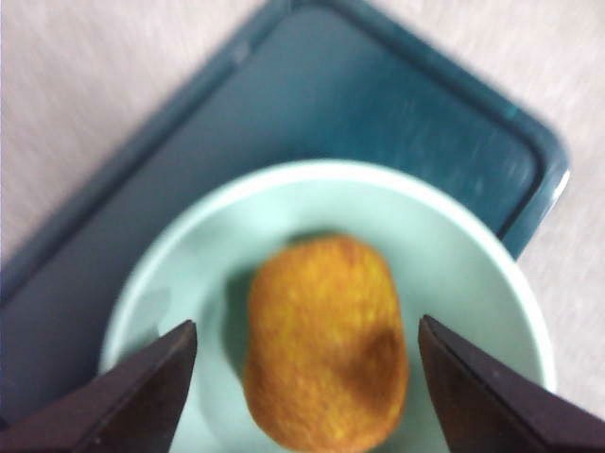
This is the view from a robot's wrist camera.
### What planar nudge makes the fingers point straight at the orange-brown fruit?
4 mm right and 7 mm down

